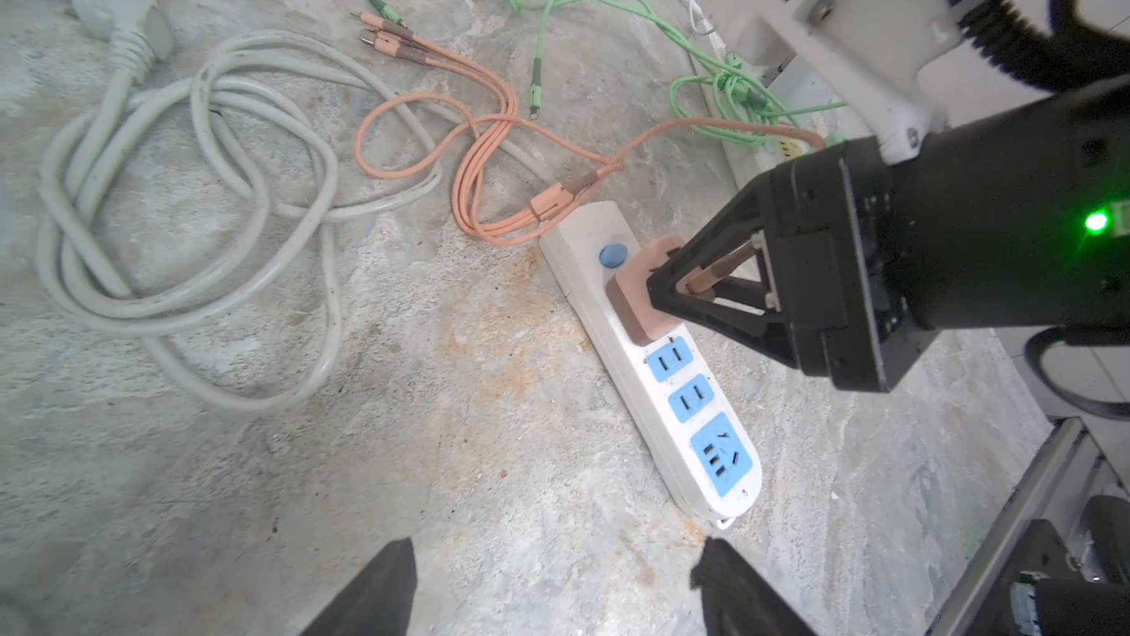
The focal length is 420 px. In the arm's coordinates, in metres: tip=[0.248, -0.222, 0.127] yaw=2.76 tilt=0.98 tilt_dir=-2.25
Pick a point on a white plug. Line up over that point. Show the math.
White plug: pixel (117, 9)
Spot straight below the gripper: (458, 542)
Error right in the picture ≈ -0.182 m
Error up in the picture ≈ 0.208 m
Picture right, in the arm's axes = (cos(yaw), sin(yaw)) = (cos(2.76), sin(2.76)) = (-0.928, 0.372)
Picture up, in the arm's axes = (-sin(yaw), cos(yaw)) = (-0.372, -0.928)
Move = error right · picture right + error up · picture up = -0.182 · (-0.928, 0.372) + 0.208 · (-0.372, -0.928) = (0.092, -0.261) m
New position = tip + move = (0.248, -0.222) + (0.092, -0.261) = (0.340, -0.483) m
Distance to move = √(0.092² + (-0.261)²) = 0.277 m
Lined up to begin with (within 0.02 m)? 0.277 ≥ 0.02, so no
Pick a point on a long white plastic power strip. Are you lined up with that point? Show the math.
Long white plastic power strip: pixel (701, 447)
Spot straight below the gripper: (458, 542)
Error right in the picture ≈ 0.124 m
Error up in the picture ≈ 0.042 m
Picture right, in the arm's axes = (cos(yaw), sin(yaw)) = (cos(2.76), sin(2.76)) = (-0.928, 0.372)
Picture up, in the arm's axes = (-sin(yaw), cos(yaw)) = (-0.372, -0.928)
Move = error right · picture right + error up · picture up = 0.124 · (-0.928, 0.372) + 0.042 · (-0.372, -0.928) = (-0.131, 0.007) m
New position = tip + move = (0.248, -0.222) + (-0.131, 0.007) = (0.117, -0.215) m
Distance to move = √((-0.131)² + 0.007²) = 0.131 m
Lined up (within 0.02 m)? 0.131 ≥ 0.02, so no
